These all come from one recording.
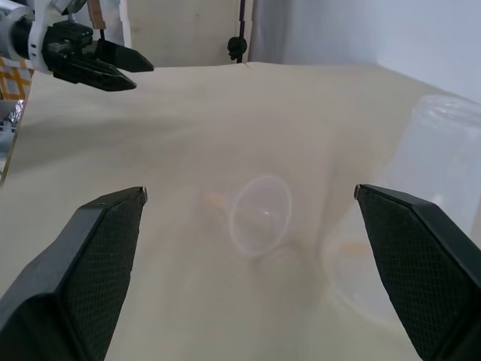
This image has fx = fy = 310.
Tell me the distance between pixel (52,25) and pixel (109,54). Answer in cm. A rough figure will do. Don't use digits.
six centimetres
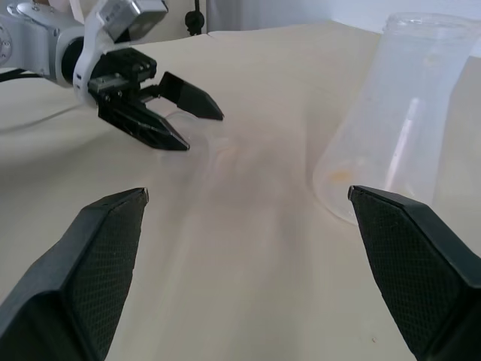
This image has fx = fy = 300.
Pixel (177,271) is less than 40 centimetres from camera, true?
yes
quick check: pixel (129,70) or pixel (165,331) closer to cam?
pixel (165,331)
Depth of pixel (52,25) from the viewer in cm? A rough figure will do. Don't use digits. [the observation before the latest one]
thirty centimetres
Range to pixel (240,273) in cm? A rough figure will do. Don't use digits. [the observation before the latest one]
twenty-two centimetres
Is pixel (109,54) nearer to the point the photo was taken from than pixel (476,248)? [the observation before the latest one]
no
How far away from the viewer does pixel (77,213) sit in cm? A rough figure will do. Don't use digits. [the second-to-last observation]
seven centimetres
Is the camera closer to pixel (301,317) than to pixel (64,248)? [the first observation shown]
no
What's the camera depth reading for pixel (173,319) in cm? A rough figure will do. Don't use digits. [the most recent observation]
sixteen centimetres
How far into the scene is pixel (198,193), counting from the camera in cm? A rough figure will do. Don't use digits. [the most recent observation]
twenty-four centimetres
